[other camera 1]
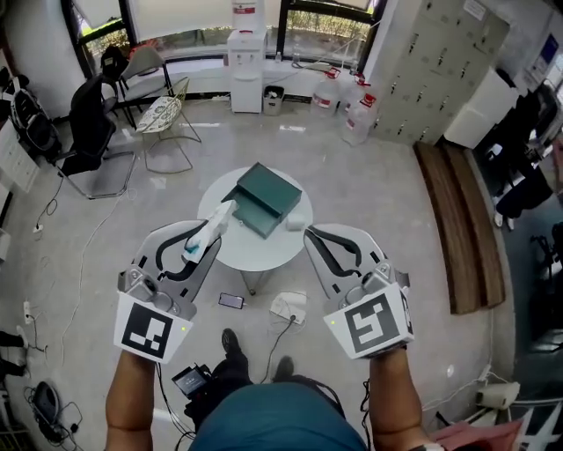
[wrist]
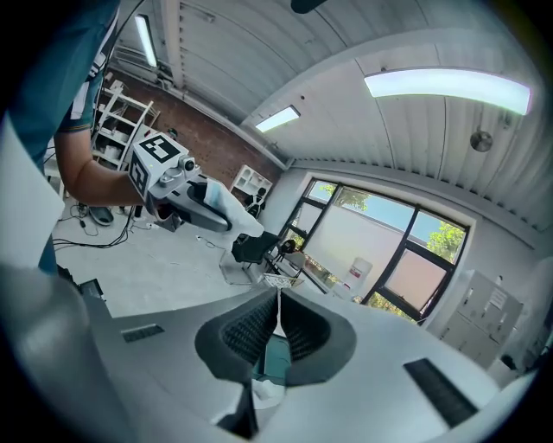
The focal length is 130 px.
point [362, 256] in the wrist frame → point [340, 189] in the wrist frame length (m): 1.78
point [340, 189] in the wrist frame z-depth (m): 3.25
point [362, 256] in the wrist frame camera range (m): 2.40
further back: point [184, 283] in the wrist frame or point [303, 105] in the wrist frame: point [303, 105] in the wrist frame
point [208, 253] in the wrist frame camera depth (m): 2.42
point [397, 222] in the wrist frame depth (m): 2.08
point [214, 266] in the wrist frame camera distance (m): 2.21
